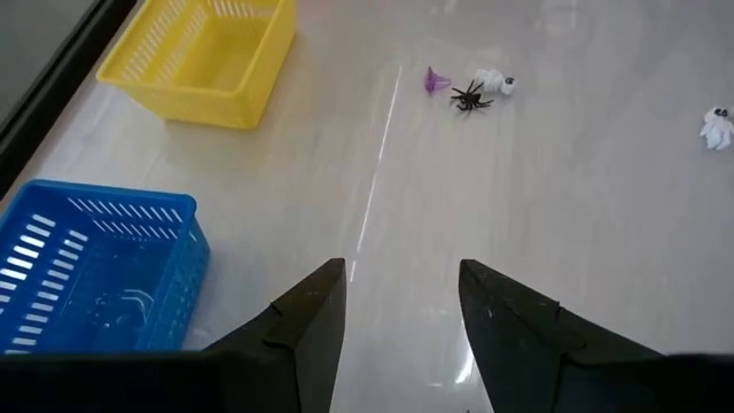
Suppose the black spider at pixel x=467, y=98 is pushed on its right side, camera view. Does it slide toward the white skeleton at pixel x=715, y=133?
No
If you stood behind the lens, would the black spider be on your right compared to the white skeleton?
No
